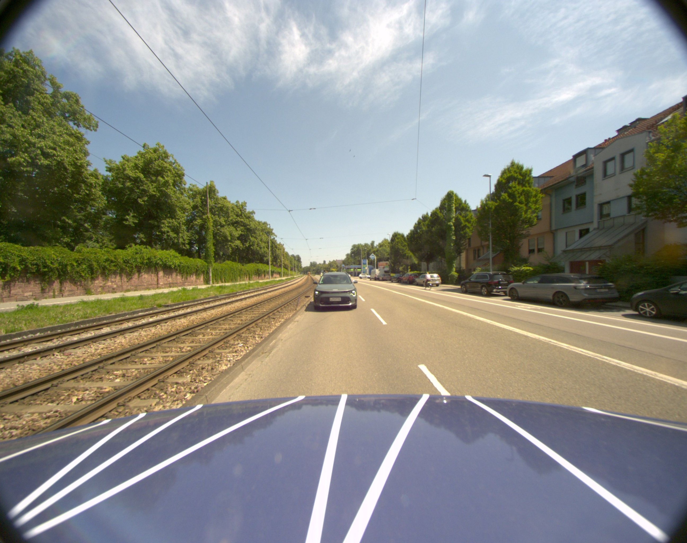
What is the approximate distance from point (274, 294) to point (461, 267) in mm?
31018

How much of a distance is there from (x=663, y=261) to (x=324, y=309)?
14.9m

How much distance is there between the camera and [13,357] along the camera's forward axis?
5.23m

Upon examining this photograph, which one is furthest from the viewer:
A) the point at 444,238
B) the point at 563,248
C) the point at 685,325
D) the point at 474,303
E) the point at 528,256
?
the point at 444,238

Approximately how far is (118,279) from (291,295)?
40.5 feet

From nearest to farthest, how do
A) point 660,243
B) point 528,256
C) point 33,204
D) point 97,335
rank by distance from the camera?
point 97,335 → point 660,243 → point 33,204 → point 528,256

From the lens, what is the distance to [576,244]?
16582mm

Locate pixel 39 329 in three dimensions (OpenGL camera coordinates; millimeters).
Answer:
(-8414, -1533, -6654)

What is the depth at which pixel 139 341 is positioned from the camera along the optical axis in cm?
610

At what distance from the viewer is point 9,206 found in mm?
13085

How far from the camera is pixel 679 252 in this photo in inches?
415

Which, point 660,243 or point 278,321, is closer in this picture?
point 278,321

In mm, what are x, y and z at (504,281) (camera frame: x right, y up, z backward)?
(10764, -510, -16302)

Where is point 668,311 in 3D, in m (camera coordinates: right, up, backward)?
(10.11, -1.18, -7.53)

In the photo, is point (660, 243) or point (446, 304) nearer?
point (446, 304)

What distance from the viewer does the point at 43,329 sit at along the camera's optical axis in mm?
6697

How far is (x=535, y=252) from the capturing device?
23081mm

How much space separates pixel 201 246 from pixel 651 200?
1682 inches

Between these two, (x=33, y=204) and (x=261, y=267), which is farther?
(x=261, y=267)

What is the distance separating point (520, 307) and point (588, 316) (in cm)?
246

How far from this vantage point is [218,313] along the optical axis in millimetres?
10354

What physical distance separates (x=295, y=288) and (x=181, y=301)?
15130 mm

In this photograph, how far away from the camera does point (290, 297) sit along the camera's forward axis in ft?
56.5
